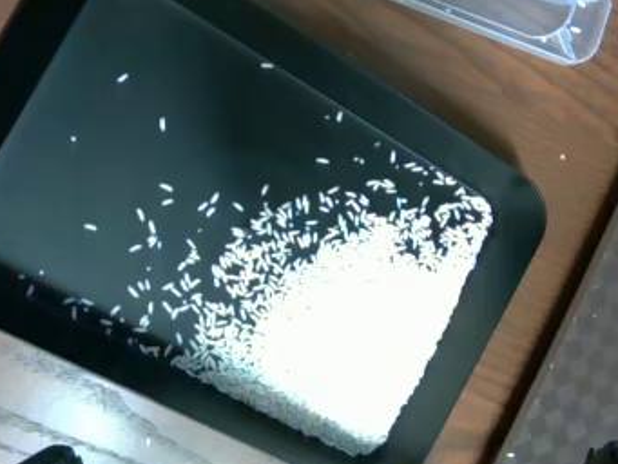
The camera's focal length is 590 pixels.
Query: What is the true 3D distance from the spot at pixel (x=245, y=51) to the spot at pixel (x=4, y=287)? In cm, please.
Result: Around 17.3cm, point to point.
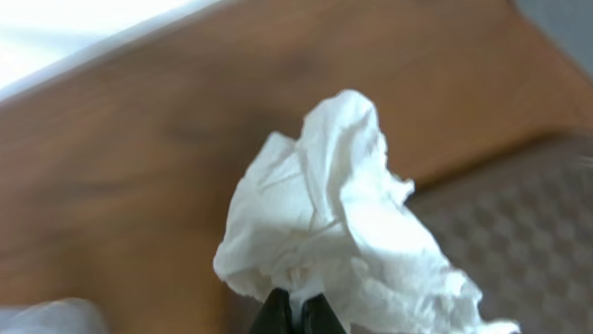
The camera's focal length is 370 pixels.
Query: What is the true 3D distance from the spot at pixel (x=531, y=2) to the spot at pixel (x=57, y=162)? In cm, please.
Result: Around 39.1cm, point to point.
